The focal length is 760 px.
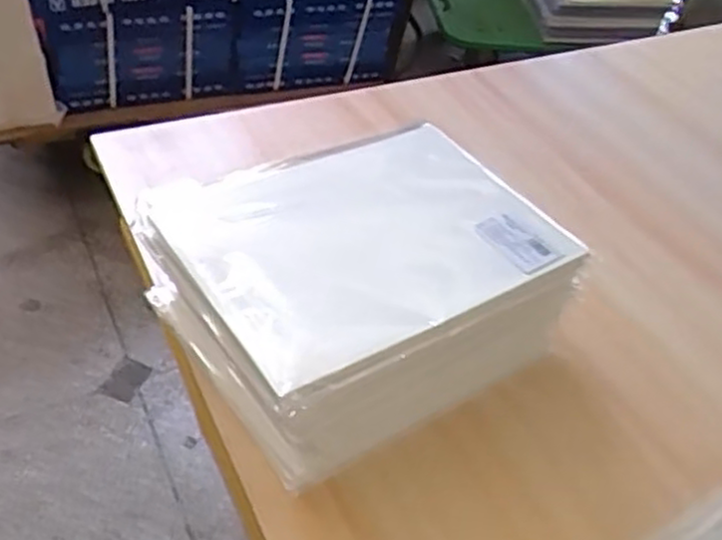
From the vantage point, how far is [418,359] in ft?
1.648

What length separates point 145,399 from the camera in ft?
5.027

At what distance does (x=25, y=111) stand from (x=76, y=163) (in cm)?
28.6

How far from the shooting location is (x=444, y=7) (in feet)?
8.274

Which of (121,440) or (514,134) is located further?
(121,440)

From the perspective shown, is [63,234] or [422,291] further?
[63,234]

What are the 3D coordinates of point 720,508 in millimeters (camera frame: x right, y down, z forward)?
(263, 175, 555)

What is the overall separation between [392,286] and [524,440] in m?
0.164

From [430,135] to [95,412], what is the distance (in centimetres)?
110.7

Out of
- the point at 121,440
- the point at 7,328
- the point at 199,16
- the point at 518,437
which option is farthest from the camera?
the point at 199,16

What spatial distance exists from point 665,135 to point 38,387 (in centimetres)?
126.9

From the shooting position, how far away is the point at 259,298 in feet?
1.604

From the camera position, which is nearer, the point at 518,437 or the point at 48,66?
the point at 518,437

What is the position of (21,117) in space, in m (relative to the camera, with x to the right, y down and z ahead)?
(-0.772, -0.348, 1.736)

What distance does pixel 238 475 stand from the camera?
535mm

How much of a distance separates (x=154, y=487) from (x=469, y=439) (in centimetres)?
97.8

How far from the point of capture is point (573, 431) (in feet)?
1.915

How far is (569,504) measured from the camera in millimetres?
534

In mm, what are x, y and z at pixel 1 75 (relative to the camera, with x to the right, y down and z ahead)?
(-797, -432, 1694)

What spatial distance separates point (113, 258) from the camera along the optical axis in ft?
5.904

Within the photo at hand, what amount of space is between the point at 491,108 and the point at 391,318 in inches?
19.52

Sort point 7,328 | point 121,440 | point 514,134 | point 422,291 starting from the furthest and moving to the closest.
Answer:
1. point 7,328
2. point 121,440
3. point 514,134
4. point 422,291

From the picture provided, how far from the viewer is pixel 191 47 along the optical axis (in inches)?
71.97
